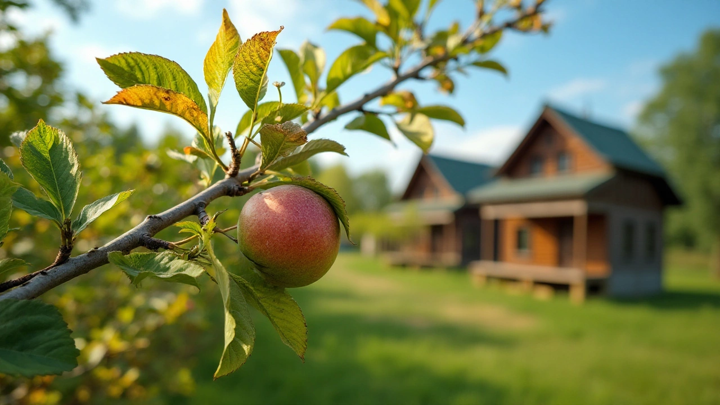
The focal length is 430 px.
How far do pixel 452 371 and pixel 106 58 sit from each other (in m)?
5.77

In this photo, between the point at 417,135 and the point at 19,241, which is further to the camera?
the point at 19,241

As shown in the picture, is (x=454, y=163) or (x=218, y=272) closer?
(x=218, y=272)

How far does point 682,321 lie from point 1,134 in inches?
473

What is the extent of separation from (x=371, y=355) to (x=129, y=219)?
4528mm

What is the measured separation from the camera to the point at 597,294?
12672 millimetres

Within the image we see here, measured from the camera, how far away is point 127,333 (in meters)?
2.32

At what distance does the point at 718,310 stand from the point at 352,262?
51.2 feet

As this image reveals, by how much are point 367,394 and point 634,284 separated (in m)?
12.2

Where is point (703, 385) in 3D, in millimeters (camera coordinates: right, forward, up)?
(4480, 5555, -2385)

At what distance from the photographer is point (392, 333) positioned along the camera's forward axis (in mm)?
7559

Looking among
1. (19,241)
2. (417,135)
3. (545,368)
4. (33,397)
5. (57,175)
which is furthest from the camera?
(545,368)

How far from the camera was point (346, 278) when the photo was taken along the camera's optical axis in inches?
630

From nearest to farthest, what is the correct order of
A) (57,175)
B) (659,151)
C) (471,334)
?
(57,175)
(471,334)
(659,151)

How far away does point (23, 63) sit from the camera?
299 centimetres

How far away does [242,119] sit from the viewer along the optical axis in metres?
0.92

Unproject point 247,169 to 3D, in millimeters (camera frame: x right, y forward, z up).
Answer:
(-222, 838, 65)

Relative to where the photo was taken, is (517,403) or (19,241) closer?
(19,241)

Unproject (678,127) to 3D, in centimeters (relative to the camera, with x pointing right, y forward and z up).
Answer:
(1845, 2469, 435)

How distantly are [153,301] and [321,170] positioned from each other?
4284 centimetres

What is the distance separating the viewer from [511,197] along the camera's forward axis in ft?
45.5

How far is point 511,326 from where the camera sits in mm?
8586

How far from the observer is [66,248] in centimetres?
59
